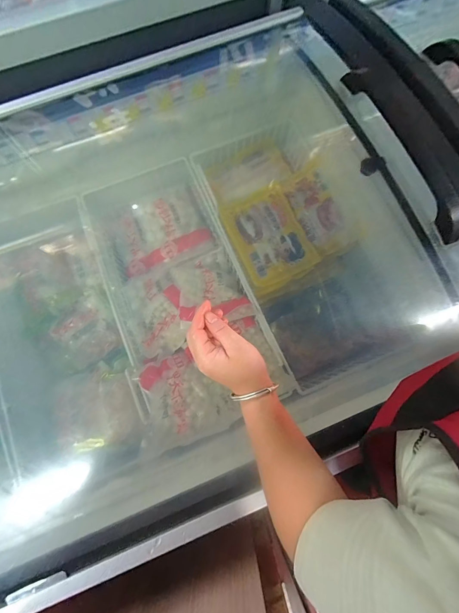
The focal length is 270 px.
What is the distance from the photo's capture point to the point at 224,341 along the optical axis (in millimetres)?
309

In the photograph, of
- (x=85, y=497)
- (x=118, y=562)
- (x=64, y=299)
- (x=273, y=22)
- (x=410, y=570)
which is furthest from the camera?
(x=64, y=299)

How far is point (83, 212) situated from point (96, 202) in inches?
3.10

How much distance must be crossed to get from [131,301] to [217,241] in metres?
0.277

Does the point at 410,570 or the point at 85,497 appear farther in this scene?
the point at 85,497

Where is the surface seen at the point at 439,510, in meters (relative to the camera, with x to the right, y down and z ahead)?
(0.122, 0.119, 0.154)

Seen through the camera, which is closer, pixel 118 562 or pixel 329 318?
pixel 118 562

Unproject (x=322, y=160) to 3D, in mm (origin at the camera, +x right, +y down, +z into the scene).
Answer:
(222, -344, 673)

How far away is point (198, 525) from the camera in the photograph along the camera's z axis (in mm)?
346

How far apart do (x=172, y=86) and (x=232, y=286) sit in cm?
43.3

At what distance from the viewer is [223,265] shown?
711 mm

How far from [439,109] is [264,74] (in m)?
0.374

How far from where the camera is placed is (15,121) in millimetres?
532

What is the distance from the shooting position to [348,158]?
628 millimetres

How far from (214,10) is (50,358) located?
0.894 m

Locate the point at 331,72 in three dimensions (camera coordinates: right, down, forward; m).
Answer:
(0.217, -0.497, 0.614)

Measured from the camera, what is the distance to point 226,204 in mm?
653

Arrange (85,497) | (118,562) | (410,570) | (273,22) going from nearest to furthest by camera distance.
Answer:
(410,570) → (118,562) → (85,497) → (273,22)

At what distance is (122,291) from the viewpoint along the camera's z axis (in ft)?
2.256

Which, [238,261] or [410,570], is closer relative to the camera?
[410,570]

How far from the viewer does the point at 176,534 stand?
34.3cm

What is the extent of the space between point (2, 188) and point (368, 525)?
33.49 inches

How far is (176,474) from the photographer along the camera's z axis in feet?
1.377
